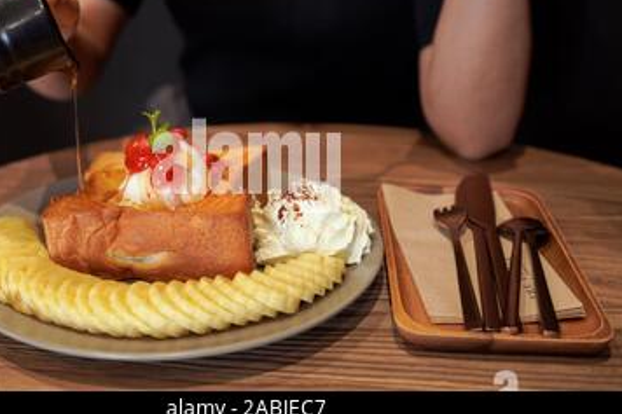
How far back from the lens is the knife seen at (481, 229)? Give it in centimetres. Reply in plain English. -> The camera depth at the knife seen at (481, 229) is 82.6 cm.
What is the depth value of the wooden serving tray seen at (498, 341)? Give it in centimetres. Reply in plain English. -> From the viewpoint of this photo, the wooden serving tray seen at (498, 341) is 71.1 cm away.
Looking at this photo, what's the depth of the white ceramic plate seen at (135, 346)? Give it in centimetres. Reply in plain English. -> Seen from the camera, the white ceramic plate seen at (135, 346) lies at a depth of 70.4 cm.
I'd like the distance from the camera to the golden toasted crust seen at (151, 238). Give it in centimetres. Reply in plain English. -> Along the camera's viewing axis, the golden toasted crust seen at (151, 238) is 76.8 cm out.
